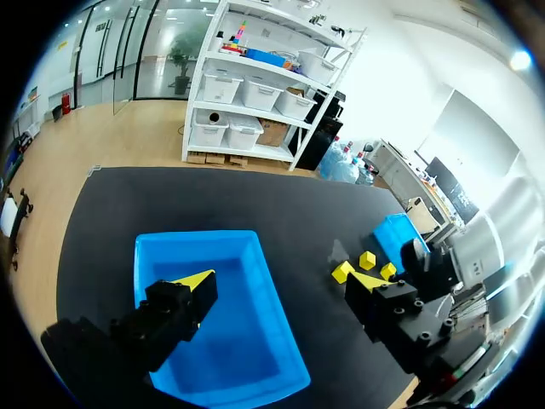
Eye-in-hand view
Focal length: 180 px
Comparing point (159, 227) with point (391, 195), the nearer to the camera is point (159, 227).
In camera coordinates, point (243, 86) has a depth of 3.9 ft.
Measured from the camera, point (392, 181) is 9.5 ft away.
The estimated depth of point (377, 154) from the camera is 10.0 ft.
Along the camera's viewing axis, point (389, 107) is 7.0 ft out.
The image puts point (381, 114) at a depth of 7.2 ft.
